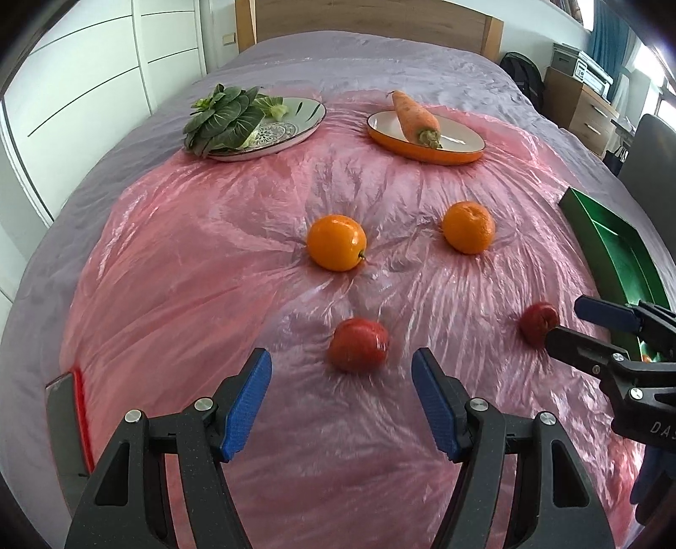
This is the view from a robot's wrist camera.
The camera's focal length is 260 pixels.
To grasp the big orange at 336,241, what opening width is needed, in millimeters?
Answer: 40 mm
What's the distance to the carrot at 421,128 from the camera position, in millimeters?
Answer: 259 mm
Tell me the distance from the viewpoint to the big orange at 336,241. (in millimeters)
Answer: 168 mm
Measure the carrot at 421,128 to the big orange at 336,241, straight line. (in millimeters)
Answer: 209 mm
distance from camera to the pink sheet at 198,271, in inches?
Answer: 6 in
